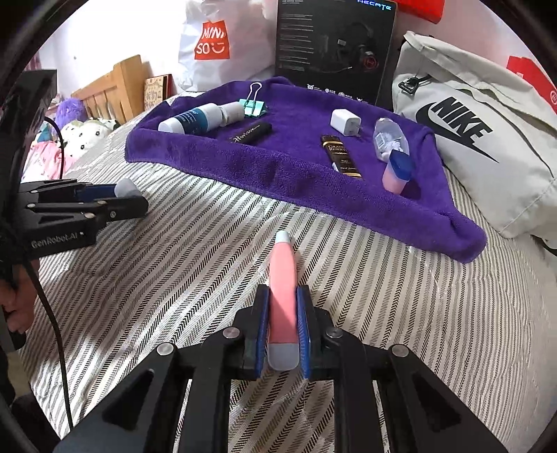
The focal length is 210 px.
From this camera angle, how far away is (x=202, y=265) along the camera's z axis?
5.31 inches

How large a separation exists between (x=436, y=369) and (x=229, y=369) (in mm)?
130

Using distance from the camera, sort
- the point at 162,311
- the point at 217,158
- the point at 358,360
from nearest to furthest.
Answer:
the point at 358,360, the point at 162,311, the point at 217,158

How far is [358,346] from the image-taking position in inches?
2.74

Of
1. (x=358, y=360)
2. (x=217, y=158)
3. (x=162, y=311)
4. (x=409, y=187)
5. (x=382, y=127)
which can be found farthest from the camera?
(x=382, y=127)

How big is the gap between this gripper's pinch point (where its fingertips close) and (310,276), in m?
0.020

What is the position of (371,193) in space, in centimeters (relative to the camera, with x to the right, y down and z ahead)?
(5.9, -2.9, 13.2)

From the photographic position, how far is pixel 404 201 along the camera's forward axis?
0.125 meters

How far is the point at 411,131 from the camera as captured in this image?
0.230m

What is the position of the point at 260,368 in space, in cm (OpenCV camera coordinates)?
(-0.8, 4.6, 6.6)

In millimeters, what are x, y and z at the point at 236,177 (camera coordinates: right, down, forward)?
(-38, -50, 170)

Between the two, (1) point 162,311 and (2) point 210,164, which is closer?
(1) point 162,311

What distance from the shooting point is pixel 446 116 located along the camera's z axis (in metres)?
0.189

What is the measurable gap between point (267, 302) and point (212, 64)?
1.412 feet

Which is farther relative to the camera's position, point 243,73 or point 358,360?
point 243,73

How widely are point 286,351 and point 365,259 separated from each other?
84mm

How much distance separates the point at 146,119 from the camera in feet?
0.650

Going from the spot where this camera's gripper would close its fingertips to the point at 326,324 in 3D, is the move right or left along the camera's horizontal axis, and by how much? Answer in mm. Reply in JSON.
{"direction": "right", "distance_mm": 18}

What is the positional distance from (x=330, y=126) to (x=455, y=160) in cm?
17.9

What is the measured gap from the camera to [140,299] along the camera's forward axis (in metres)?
0.114

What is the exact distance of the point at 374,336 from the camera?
0.110 metres

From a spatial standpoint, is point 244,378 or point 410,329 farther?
point 410,329

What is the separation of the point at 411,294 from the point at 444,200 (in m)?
0.082

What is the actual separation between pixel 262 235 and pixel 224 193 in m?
0.056

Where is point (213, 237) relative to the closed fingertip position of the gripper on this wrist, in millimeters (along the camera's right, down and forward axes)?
(-51, -36, 19)

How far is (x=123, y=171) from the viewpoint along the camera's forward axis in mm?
200

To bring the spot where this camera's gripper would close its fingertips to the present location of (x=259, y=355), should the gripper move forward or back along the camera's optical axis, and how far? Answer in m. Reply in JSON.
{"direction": "back", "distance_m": 0.059}
